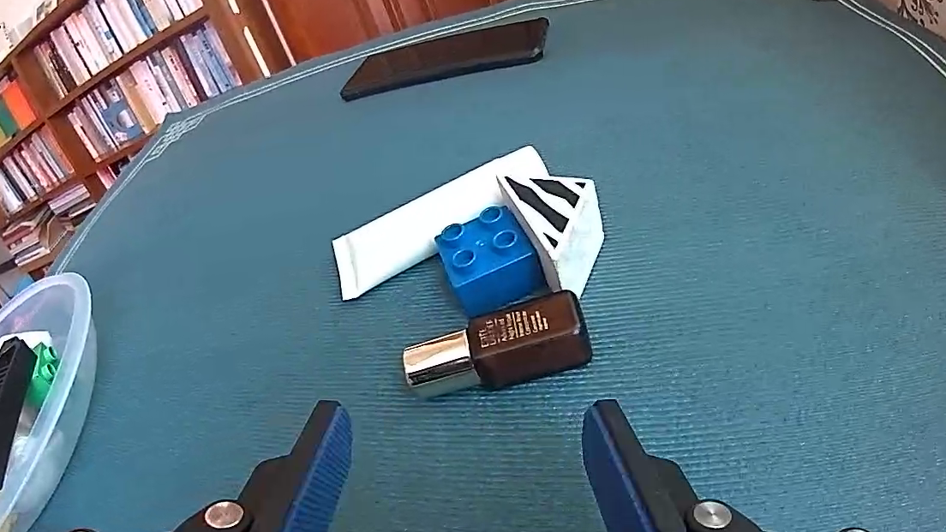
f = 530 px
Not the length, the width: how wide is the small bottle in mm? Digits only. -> 24
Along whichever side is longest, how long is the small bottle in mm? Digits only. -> 60
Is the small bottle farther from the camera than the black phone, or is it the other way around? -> black phone
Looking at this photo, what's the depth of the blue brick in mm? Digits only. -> 185
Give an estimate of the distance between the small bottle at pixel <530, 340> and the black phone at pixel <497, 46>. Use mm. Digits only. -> 281
